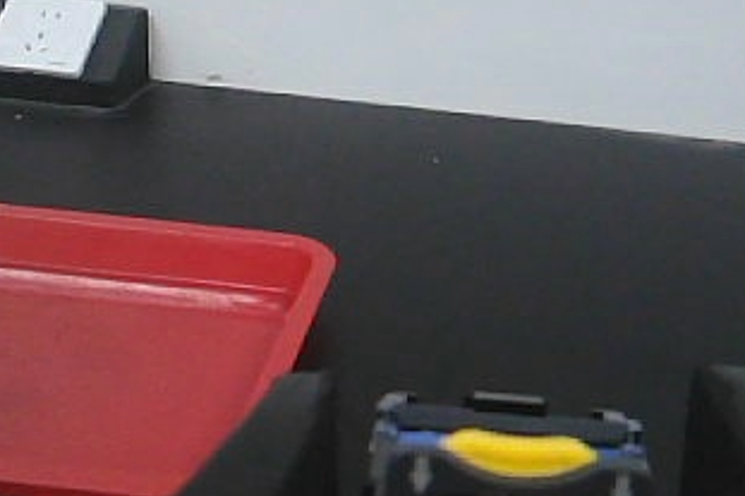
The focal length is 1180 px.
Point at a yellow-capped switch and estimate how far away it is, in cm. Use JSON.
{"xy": [509, 454], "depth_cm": 10.7}
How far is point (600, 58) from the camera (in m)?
1.07
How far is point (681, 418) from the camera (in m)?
0.65
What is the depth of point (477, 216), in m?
0.88
